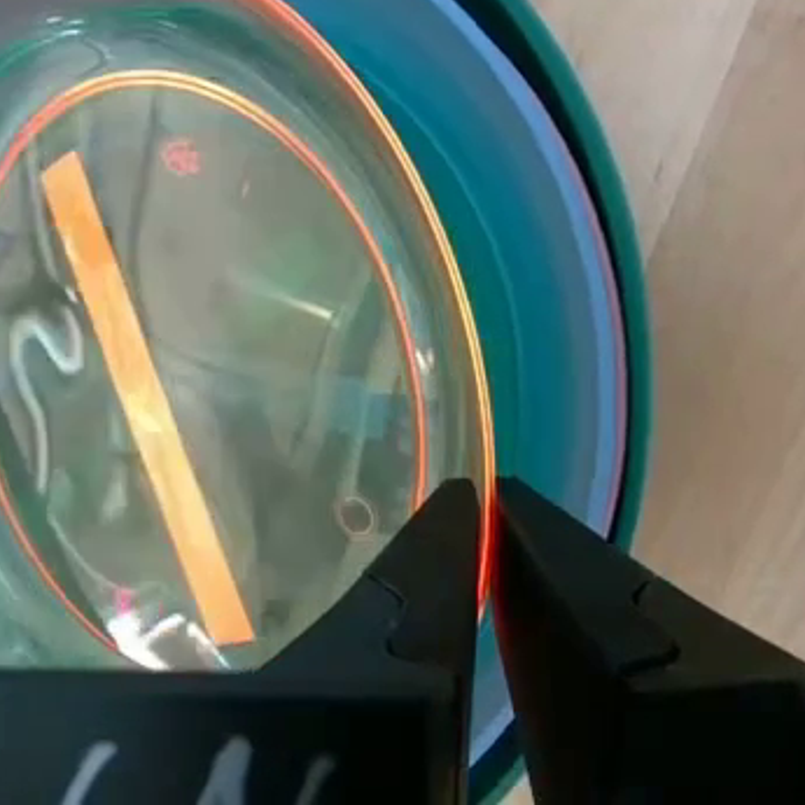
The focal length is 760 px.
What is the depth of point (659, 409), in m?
0.18
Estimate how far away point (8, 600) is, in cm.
16.0
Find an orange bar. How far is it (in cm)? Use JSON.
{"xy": [66, 185], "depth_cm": 15.3}
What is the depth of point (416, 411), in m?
0.14
